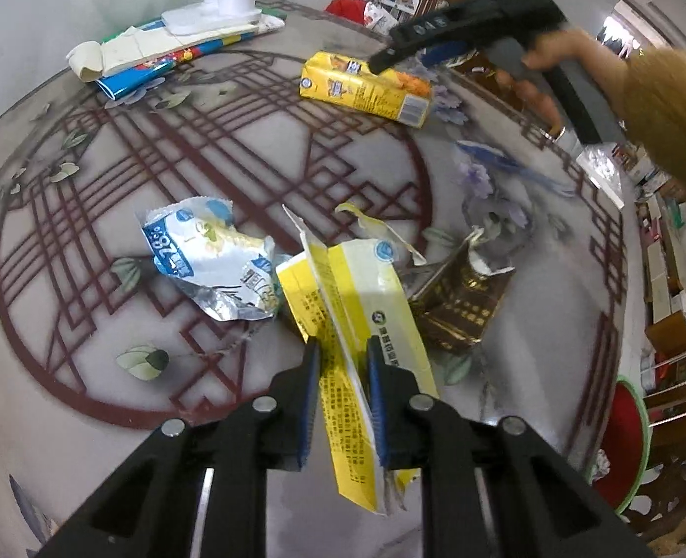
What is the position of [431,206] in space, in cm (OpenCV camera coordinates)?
(7.2, -5.8, 23.4)

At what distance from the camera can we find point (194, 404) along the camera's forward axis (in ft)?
0.451

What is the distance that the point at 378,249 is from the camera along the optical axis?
0.425ft

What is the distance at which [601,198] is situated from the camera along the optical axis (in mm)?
335

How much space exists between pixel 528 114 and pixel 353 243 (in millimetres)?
520

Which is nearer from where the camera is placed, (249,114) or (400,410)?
(400,410)

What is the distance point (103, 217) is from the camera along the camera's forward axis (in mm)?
170

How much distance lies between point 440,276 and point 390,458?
0.429 feet

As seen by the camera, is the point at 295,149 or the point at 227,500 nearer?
the point at 227,500

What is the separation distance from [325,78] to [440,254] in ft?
0.661

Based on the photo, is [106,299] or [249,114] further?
[249,114]

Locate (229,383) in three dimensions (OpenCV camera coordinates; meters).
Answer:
(-0.060, 0.056, 0.147)

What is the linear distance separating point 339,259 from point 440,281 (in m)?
0.079

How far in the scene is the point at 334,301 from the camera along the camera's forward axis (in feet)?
0.376

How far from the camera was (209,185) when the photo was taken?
20.0cm

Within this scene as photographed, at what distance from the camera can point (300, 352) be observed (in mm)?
163

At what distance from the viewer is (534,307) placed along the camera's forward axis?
21.2 cm
